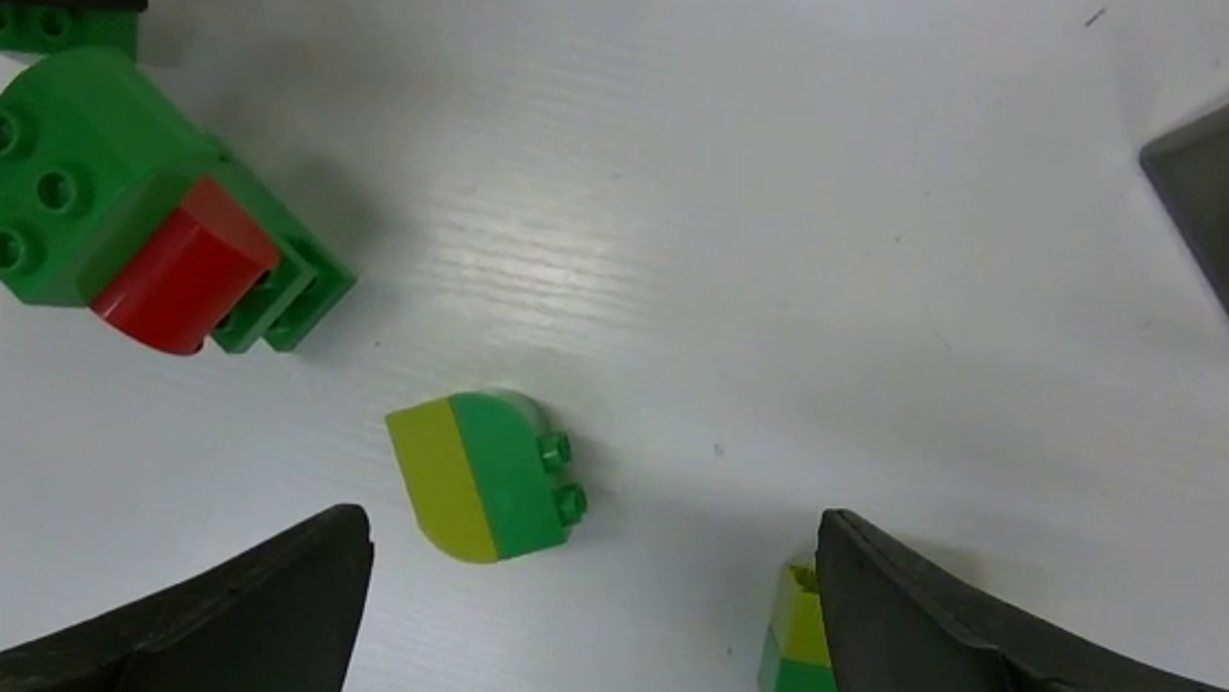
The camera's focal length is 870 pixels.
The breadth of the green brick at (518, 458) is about 27 millimeters.
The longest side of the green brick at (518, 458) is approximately 44 millimeters.
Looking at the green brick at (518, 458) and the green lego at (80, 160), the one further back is the green brick.
